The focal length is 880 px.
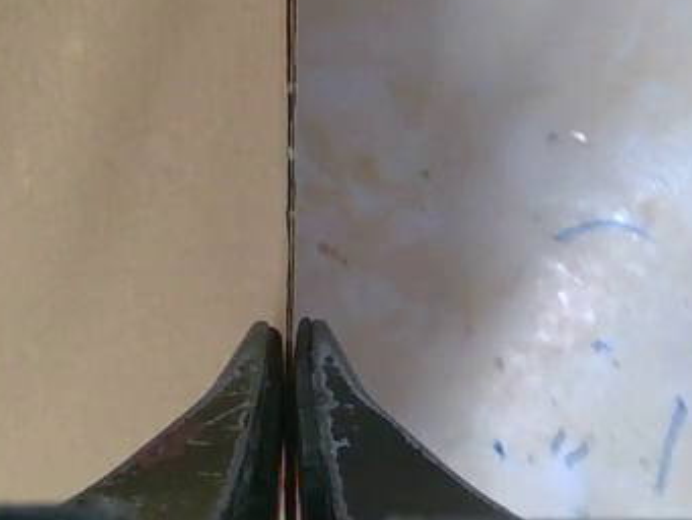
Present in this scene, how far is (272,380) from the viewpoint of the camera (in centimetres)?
11.6

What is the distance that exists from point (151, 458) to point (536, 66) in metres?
0.131

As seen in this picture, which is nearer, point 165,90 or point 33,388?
point 165,90

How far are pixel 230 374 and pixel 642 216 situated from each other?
4.46 inches

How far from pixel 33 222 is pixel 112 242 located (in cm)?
2.1

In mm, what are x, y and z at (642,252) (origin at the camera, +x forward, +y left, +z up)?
(196, -65, 2)

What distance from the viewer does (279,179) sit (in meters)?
0.201

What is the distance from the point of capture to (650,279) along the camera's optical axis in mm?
198

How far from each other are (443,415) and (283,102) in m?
0.084

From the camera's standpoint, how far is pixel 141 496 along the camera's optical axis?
7.8 centimetres

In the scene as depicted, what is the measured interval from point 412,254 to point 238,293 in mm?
42

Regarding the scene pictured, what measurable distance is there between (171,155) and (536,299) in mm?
90

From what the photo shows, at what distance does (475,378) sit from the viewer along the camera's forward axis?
0.692 feet

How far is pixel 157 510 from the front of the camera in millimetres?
74

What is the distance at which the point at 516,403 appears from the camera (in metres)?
0.211

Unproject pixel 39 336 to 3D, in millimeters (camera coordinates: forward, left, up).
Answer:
(219, 77, -19)

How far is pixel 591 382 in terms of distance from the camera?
0.680ft

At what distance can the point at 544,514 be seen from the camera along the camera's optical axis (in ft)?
0.718

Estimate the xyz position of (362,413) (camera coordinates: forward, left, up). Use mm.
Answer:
(103, -2, -18)

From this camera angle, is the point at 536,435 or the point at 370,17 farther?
the point at 536,435
